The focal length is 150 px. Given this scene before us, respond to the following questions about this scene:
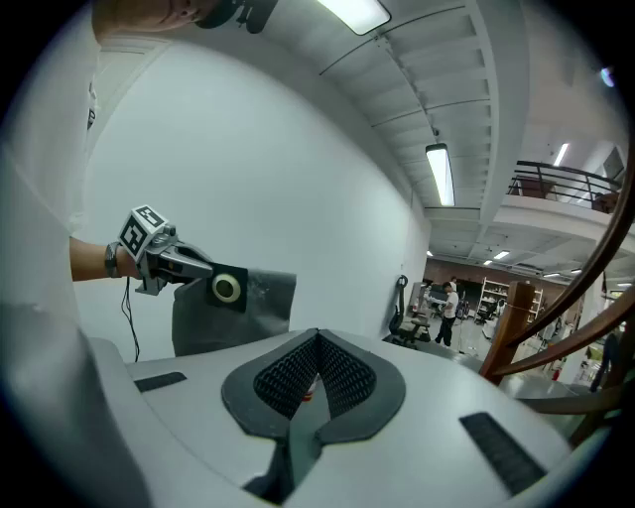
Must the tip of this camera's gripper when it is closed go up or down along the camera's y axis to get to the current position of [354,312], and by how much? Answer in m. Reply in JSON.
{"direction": "down", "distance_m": 0.505}

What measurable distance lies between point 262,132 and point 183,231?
605mm

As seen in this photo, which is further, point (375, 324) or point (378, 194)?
point (375, 324)

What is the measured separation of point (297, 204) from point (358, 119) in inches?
41.69

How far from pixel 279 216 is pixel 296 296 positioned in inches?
19.10

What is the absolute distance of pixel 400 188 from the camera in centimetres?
168.8

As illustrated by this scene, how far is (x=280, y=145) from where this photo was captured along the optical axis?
688 millimetres

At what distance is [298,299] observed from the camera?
0.918m

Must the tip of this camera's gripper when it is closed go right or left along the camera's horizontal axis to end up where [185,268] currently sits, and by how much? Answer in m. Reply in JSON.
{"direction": "left", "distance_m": 0.227}

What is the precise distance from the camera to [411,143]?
4.057ft

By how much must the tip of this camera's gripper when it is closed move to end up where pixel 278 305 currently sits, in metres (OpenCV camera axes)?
(-0.074, 0.046, 0.170)

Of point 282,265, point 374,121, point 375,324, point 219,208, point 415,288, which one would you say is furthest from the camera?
point 415,288

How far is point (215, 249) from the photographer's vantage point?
23.01 inches

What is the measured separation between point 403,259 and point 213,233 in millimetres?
2230

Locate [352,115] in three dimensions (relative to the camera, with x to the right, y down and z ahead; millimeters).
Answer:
(277, -1186, 996)

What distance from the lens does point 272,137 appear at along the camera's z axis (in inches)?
25.64

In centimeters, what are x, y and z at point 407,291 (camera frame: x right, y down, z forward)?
(156.3, 66.7, 243.7)

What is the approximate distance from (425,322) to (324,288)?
1.426m

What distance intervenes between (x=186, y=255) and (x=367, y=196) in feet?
4.307

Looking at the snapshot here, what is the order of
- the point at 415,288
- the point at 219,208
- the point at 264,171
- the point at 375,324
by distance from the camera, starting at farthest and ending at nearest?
the point at 415,288 > the point at 375,324 > the point at 264,171 > the point at 219,208

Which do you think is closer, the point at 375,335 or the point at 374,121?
the point at 374,121

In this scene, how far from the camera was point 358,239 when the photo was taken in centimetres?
123.6

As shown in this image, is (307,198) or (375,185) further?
(375,185)

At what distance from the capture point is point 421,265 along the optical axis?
287.8cm

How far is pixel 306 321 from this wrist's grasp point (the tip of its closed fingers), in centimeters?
98.2

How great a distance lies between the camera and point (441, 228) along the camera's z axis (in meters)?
3.314

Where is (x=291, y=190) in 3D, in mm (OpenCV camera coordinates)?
(-160, -353, 779)
